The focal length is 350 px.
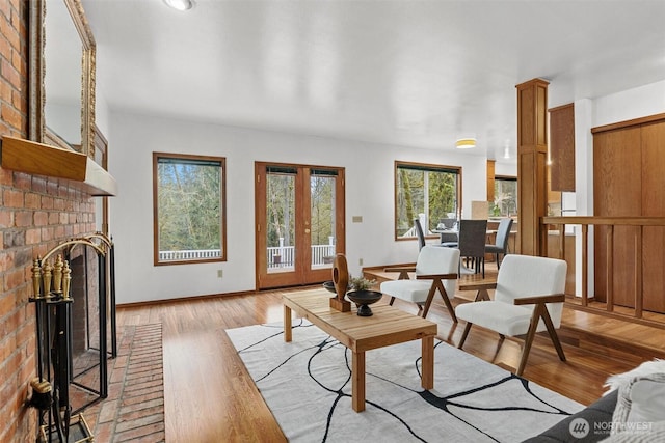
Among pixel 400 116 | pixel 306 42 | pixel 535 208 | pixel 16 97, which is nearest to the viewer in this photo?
pixel 16 97

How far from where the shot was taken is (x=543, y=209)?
361 cm

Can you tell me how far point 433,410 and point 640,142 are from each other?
3.71m

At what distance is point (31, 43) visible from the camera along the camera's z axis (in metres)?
1.49

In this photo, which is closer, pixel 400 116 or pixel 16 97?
pixel 16 97

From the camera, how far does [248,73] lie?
3.32m

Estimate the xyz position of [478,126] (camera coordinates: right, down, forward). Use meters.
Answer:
(2.19, -1.43, 5.30)

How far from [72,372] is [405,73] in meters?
3.55

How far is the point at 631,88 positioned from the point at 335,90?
10.4ft

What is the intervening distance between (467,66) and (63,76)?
3.05 m

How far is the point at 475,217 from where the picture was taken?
7141 millimetres

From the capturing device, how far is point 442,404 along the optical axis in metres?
2.15

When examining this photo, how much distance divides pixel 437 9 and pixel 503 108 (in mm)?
2603

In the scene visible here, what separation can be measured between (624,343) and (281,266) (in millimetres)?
4276

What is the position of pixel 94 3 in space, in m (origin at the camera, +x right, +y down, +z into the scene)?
(-1.52, -1.39, 2.26)

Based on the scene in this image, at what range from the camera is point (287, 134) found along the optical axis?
18.6 ft

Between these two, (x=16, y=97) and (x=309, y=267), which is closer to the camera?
(x=16, y=97)

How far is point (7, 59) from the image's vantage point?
1311 mm

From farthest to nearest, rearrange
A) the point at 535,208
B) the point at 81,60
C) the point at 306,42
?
the point at 535,208 > the point at 306,42 > the point at 81,60

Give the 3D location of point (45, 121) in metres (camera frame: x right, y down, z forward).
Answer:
(-1.30, -0.45, 1.61)

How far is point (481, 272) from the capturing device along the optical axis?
19.0 feet

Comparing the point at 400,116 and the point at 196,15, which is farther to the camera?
the point at 400,116

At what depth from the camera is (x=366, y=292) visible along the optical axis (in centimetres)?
260
